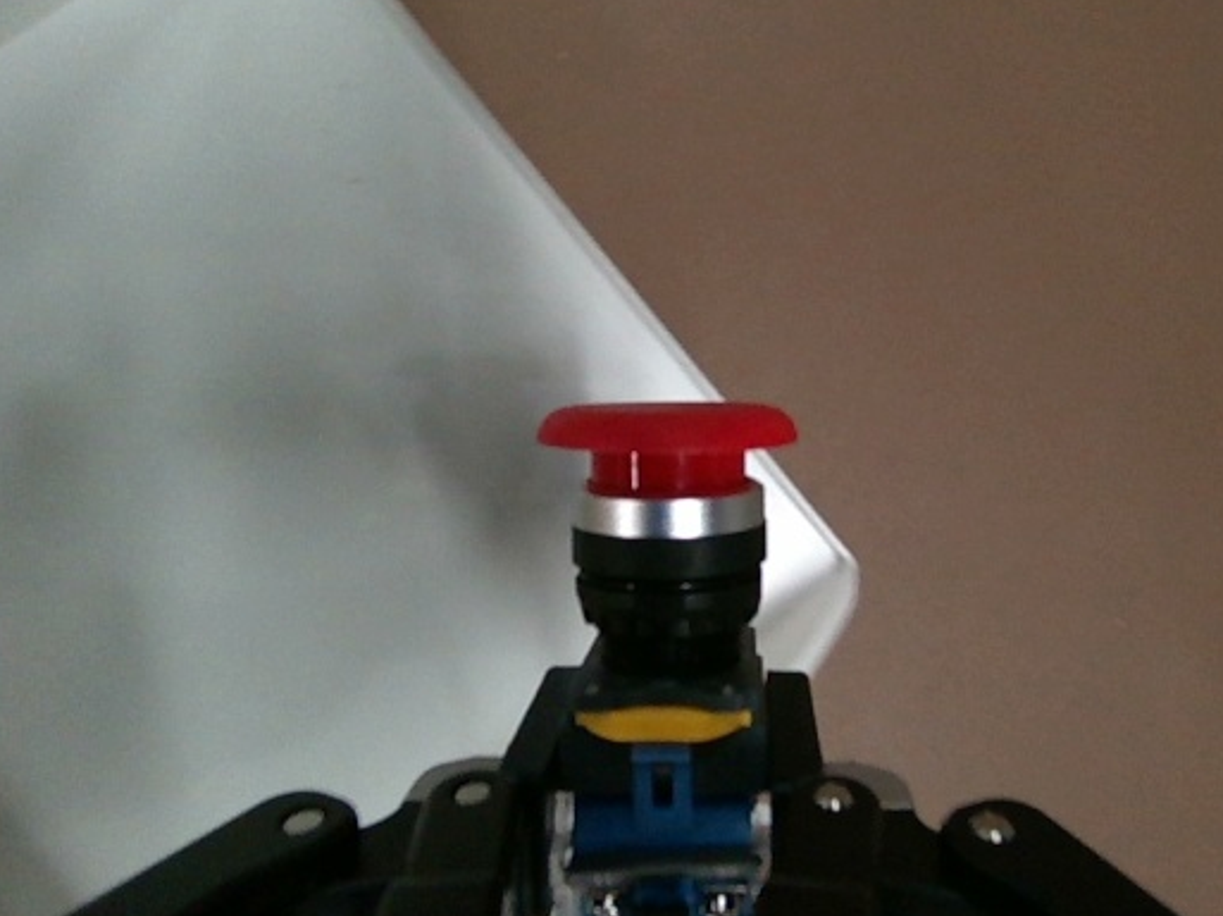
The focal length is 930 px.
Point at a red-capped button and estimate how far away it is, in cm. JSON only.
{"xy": [654, 449], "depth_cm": 13.1}
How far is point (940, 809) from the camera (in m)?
0.283
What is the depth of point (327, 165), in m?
0.250
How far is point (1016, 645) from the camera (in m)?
0.290
